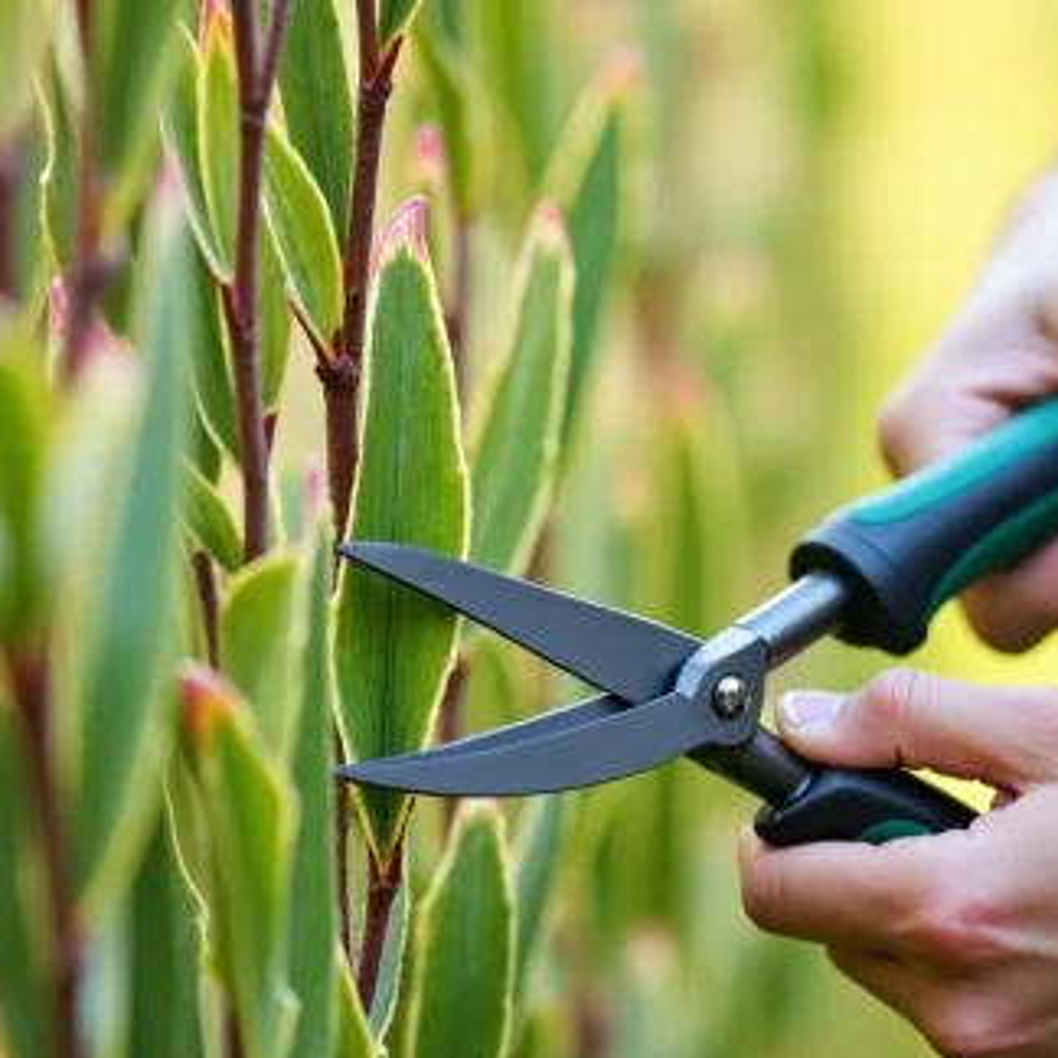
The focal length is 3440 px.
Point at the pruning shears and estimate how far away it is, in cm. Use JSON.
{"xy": [889, 609], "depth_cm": 57.6}
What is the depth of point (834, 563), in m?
0.579
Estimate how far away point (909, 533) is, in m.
0.585
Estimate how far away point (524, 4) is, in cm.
60.6
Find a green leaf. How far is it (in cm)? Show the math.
Position in the image: (128, 589)
Edge pixels: (96, 902), (168, 191)
Apparent size = √((168 - 96)² + (902 - 191)²) = 715 px
Physical size ≈ 9.2 cm
Distance from the camera = focal length × physical size / apparent size = 3440 × 9.2 / 715 = 44.3 cm
